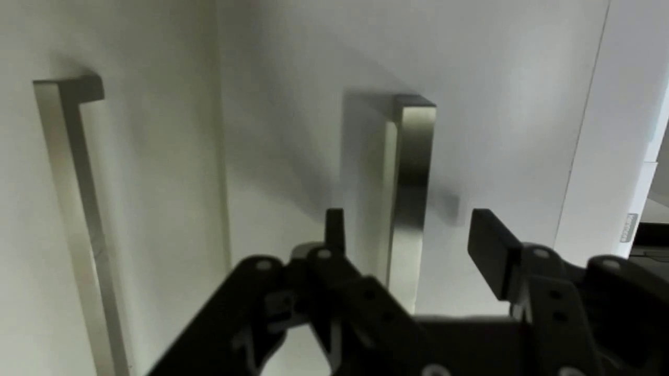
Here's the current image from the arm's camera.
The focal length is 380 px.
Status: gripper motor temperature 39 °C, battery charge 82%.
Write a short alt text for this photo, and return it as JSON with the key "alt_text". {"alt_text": "A black robotic gripper reaching toward a metal bar handle on a pale cabinet front, with a second handle to the left."}
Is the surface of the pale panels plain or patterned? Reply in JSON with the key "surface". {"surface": "plain"}
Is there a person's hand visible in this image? No, none is visible.
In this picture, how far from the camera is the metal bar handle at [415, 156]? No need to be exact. 6 inches
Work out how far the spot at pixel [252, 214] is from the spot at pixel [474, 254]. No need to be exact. 4 inches
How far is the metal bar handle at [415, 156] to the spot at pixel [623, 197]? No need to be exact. 4 inches
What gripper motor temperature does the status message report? 39 °C
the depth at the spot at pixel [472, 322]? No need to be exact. 4 inches
